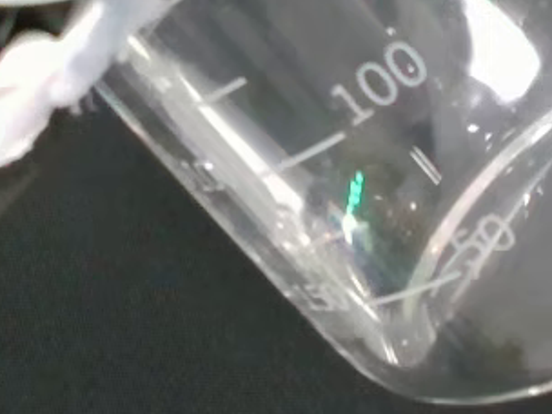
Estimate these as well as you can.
Query: In the actual world, the surface at [318, 407] is how far from the surface at [184, 376]?
Result: The distance is about 35 millimetres.
Query: In the actual world, the surface at [51, 391] is how far from the surface at [128, 351]?
Result: The distance is about 19 millimetres.
Query: In the actual world, the surface at [197, 302] is how far from the surface at [320, 405]?
Result: The distance is about 39 millimetres.
Query: Depth estimate for the surface at [128, 351], please.
Result: The depth is 247 millimetres.
Query: What is the distance between the camera and the surface at [51, 391]?
Result: That's 239 millimetres.
Query: How far back from the lens is the surface at [320, 405]?
Result: 263 millimetres, roughly.
Query: Find the distance between the surface at [184, 376] and the camera.
Result: Approximately 251 millimetres.
